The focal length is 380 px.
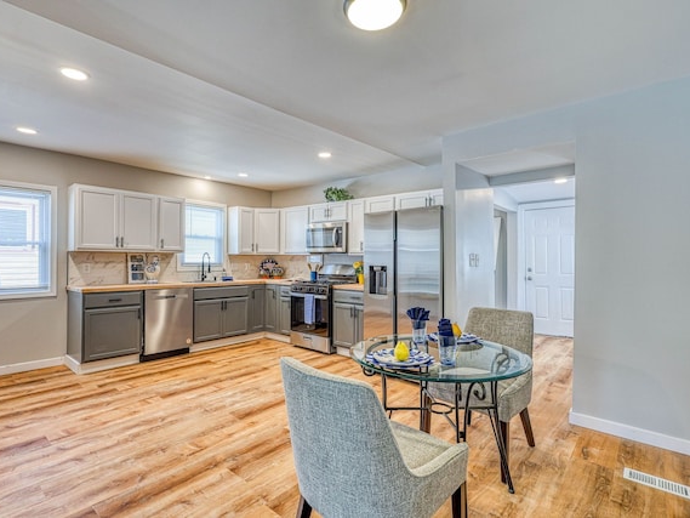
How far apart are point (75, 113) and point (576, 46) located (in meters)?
3.73

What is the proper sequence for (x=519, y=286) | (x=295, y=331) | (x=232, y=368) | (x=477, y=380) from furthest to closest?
(x=519, y=286) > (x=295, y=331) > (x=232, y=368) > (x=477, y=380)

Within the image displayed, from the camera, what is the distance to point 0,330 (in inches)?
155

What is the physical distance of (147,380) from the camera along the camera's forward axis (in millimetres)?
3859

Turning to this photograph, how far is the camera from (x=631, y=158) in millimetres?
2779

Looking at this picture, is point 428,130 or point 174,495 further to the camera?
point 428,130

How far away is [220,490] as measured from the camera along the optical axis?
2094mm

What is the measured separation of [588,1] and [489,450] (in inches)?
102

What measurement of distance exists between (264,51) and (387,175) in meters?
3.43

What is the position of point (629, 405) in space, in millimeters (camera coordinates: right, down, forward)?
(2027, 1046, 2775)

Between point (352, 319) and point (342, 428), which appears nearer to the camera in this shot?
point (342, 428)

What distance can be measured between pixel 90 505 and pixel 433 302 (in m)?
3.05

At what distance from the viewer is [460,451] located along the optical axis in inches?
59.7

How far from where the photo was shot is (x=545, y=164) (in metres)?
3.77

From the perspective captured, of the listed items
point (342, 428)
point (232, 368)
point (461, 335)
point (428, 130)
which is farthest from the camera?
point (232, 368)

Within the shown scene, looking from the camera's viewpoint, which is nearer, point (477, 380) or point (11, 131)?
point (477, 380)

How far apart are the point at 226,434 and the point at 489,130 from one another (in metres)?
3.33

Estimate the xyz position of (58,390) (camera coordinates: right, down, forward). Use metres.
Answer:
(-2.74, 1.25, 3.53)

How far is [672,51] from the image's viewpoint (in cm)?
227

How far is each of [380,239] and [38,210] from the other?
393cm

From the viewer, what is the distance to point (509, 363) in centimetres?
203

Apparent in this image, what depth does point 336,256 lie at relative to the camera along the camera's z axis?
5928 millimetres

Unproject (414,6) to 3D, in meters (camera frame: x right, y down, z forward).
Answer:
(0.33, -1.21, 1.84)
